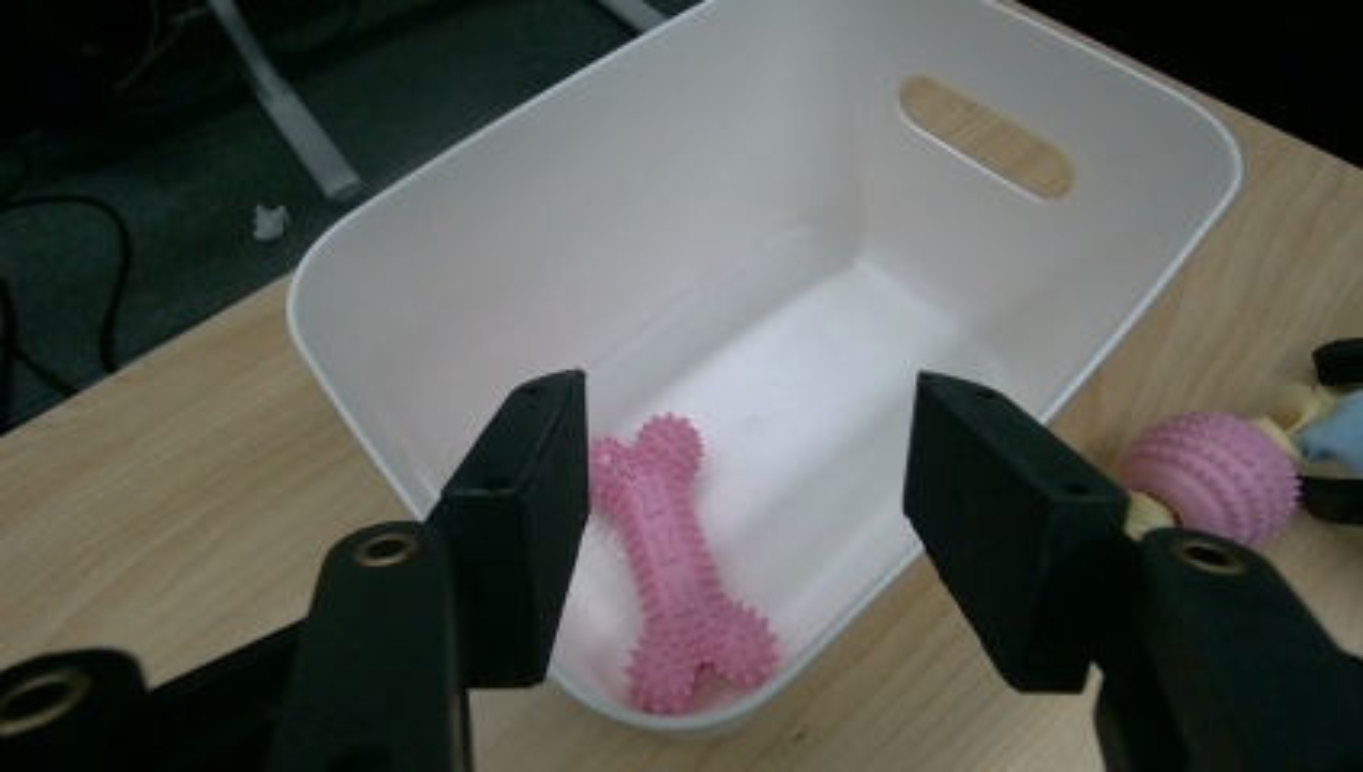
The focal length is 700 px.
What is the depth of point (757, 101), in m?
0.31
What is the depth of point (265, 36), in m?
1.62
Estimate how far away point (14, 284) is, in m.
1.25
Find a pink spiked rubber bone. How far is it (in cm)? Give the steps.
Location: (683, 583)
Opposite edges: (618, 439), (710, 693)
Size in the image = √((710 − 618)² + (693 − 439)²) = 270 px
Physical size ≈ 10.6 cm
Distance from the camera = focal length × physical size ÷ size in the image = 700 × 10.6 ÷ 270 = 27.5 cm
